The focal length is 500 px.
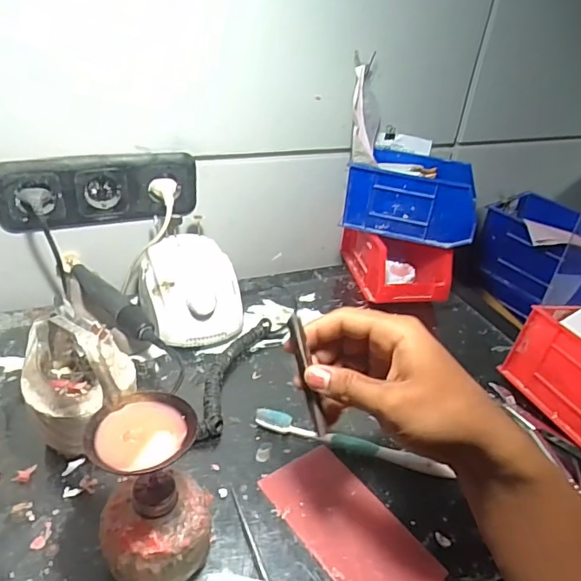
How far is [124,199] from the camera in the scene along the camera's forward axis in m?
0.594

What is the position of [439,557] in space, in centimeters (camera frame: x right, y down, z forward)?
(11.4, 20.4, 38.3)

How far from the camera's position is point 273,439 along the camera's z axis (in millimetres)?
468

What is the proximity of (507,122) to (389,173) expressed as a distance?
0.552m

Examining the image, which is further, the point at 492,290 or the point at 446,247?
the point at 492,290

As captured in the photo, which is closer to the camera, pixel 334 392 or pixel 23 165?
pixel 334 392

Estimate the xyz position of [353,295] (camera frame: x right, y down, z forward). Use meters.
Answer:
(0.087, 0.007, 0.690)

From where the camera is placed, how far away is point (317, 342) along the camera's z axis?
0.366m

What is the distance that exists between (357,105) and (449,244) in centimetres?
20.2

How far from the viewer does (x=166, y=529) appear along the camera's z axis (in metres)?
0.332

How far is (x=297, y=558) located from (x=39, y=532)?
0.193 metres

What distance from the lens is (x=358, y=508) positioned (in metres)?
0.410

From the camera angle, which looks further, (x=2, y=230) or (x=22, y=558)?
(x=2, y=230)

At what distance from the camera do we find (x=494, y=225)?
83.0 cm

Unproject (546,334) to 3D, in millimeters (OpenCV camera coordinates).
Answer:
(256, 44, 500)

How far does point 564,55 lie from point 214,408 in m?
0.875

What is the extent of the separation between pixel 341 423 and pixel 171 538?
0.212m

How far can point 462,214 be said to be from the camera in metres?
0.597

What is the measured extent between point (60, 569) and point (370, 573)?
22.1 cm

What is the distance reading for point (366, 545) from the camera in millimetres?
383

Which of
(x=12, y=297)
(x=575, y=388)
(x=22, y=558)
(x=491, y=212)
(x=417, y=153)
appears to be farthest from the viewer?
(x=491, y=212)

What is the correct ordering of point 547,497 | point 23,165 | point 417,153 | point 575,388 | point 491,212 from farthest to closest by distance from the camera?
point 491,212 > point 417,153 > point 23,165 > point 575,388 > point 547,497

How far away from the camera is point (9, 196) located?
1.759 feet
